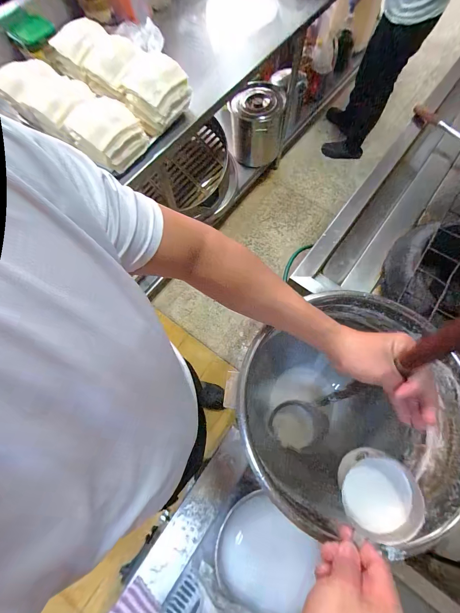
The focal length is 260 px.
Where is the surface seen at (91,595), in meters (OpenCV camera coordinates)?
(-0.577, 1.204, 1.098)

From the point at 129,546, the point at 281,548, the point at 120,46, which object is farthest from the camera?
the point at 129,546

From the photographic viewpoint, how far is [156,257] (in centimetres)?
35.8

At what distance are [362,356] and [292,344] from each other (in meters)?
0.352

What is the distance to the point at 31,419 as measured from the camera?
0.615 feet

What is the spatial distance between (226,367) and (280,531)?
0.842m

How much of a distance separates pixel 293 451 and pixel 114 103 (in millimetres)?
1067

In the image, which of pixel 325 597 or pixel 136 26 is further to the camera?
pixel 136 26

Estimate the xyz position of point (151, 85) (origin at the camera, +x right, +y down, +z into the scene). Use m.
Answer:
(-0.229, -0.648, 0.774)

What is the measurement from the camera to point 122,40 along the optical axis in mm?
857

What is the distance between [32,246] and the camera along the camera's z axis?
7.38 inches

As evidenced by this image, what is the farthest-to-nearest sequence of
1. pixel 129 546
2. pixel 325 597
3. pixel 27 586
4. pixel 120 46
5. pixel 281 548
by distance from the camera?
pixel 129 546 > pixel 120 46 > pixel 281 548 > pixel 325 597 > pixel 27 586

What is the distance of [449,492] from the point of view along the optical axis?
379 millimetres

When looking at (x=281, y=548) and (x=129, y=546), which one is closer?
(x=281, y=548)

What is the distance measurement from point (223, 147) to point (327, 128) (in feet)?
3.383

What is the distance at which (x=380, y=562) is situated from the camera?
262 millimetres

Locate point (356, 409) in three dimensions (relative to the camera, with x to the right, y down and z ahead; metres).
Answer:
(0.280, 0.227, 0.584)

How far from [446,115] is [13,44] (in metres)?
1.735

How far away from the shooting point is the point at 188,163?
4.222 feet

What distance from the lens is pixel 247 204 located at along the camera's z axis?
1.816 metres

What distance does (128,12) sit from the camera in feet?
3.569

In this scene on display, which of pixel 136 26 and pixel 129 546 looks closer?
pixel 136 26

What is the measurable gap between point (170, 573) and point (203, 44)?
80.03 inches
